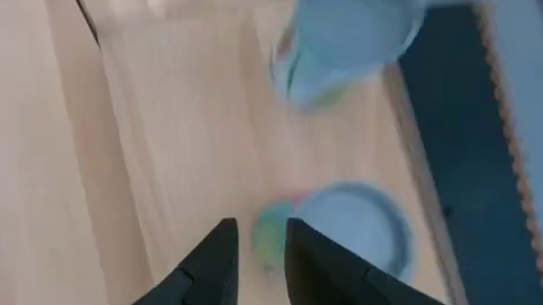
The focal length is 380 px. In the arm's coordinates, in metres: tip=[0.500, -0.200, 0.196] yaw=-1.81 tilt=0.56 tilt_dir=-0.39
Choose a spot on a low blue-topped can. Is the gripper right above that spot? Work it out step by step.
Low blue-topped can: at (350, 32)
Spot straight below the gripper: (209, 246)
Error right in the image ~ 0.064 m
Error up in the image ~ 0.109 m
Image right, in the arm's axes = (cos(yaw), sin(yaw)) = (cos(-1.81), sin(-1.81)) = (-0.237, -0.972)
Image up, in the arm's axes = (-sin(yaw), cos(yaw)) = (0.972, -0.237)
Move = error right * image right + error up * image up = 0.064 * (-0.237, -0.972) + 0.109 * (0.972, -0.237) = (0.091, -0.088) m
New position = tip + move = (0.500, -0.200) + (0.091, -0.088) = (0.591, -0.288) m
Distance to move = sqrt(0.091**2 + (-0.088)**2) = 0.127 m
Lined up (within 0.02 m)? 0.127 >= 0.02, so no
